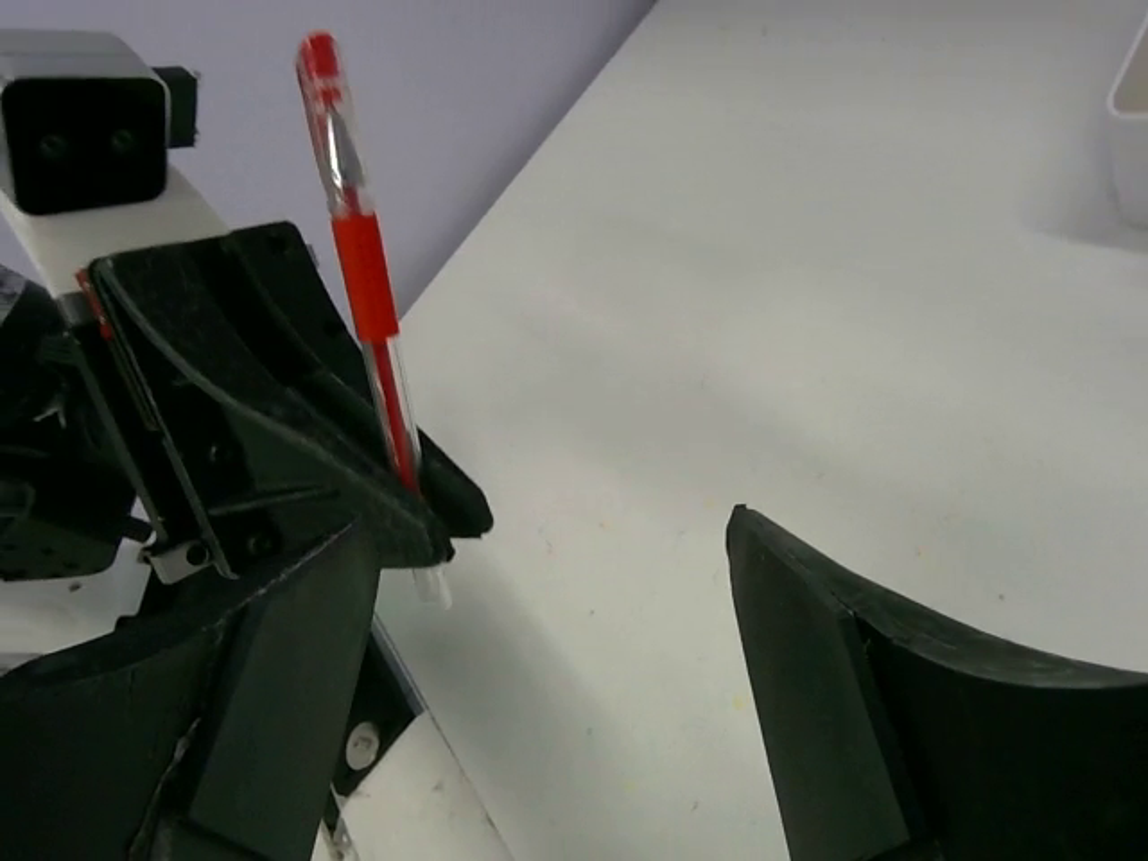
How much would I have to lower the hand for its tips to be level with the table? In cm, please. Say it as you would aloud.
Twenty-three centimetres
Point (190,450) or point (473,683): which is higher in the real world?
Point (190,450)
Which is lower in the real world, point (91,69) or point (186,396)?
Point (186,396)
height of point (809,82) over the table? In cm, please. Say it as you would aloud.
Zero centimetres
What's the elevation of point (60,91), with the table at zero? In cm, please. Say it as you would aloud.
Thirty-three centimetres
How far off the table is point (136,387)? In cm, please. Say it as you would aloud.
Twenty-eight centimetres
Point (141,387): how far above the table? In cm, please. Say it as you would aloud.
Twenty-eight centimetres
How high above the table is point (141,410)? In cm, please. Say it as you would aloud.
Twenty-seven centimetres
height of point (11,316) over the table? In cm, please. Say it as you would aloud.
Thirty centimetres
